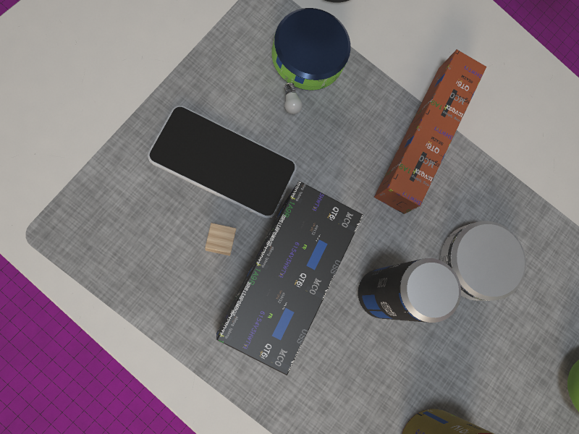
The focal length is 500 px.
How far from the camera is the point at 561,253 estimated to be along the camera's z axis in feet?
1.906

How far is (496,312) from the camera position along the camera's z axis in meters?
0.557

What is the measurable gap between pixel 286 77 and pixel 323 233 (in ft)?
0.675

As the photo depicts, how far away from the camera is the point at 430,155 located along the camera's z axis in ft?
1.727

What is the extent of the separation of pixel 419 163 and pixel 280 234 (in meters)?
0.182

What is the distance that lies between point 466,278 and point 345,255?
0.127m

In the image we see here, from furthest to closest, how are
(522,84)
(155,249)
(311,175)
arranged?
(522,84) → (311,175) → (155,249)

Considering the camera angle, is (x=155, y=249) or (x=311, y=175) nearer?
(x=155, y=249)

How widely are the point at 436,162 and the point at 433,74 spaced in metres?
0.134

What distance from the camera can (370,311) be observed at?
0.511m

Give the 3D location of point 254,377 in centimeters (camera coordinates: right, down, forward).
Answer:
(-3.6, 16.3, 50.7)

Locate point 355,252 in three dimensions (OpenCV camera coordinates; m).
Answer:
(0.072, 0.038, 0.545)

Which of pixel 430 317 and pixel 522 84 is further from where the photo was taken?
pixel 522 84

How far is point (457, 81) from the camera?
54.7 centimetres

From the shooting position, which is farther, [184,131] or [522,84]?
[522,84]

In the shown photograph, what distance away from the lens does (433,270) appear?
1.357 ft

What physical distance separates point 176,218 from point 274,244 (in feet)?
0.456

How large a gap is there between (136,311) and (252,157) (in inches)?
7.82

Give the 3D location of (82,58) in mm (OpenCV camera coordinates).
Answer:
(-223, -171, 538)

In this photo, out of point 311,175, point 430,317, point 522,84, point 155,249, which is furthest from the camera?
point 522,84

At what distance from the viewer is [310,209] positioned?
0.445m

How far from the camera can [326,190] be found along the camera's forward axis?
0.552m

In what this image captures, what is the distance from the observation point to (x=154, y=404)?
106.9 centimetres
